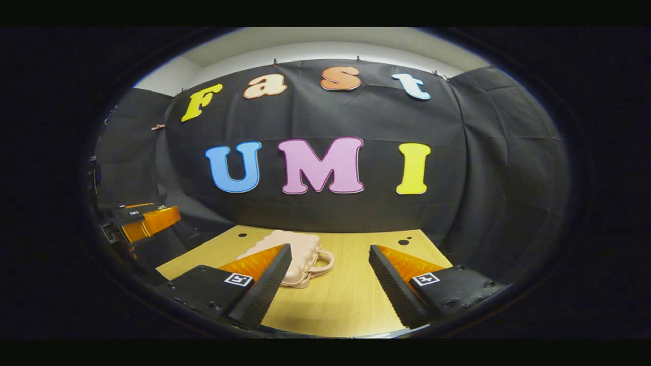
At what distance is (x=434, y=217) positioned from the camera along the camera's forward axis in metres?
0.722

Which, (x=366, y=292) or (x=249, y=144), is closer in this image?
(x=366, y=292)

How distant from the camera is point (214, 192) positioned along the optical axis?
71.2 cm

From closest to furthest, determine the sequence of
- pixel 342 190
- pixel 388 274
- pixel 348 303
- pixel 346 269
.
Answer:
pixel 388 274
pixel 348 303
pixel 346 269
pixel 342 190

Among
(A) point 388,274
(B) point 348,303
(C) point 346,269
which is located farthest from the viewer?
(C) point 346,269

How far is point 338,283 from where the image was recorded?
436 millimetres

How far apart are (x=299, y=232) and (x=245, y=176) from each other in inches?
17.04

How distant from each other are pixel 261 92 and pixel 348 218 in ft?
2.839

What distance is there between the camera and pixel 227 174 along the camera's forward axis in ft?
2.268

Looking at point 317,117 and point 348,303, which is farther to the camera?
point 317,117

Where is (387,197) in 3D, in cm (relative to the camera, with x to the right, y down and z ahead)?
(29.4, 1.2, 69.1)

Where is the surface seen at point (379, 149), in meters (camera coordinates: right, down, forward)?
(0.230, -0.225, 0.609)

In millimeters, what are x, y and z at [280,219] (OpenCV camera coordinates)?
(-233, 142, 770)

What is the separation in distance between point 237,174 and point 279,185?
252 millimetres

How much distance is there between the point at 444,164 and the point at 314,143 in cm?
68.2

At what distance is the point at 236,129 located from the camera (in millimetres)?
609

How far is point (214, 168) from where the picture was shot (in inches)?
25.57

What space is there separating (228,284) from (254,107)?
806mm

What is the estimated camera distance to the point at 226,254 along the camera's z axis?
54.5 centimetres

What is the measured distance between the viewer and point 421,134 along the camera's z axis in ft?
1.854

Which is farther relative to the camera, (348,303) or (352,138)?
(352,138)

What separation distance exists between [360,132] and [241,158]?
0.580 m

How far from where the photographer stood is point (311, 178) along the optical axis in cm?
67.3
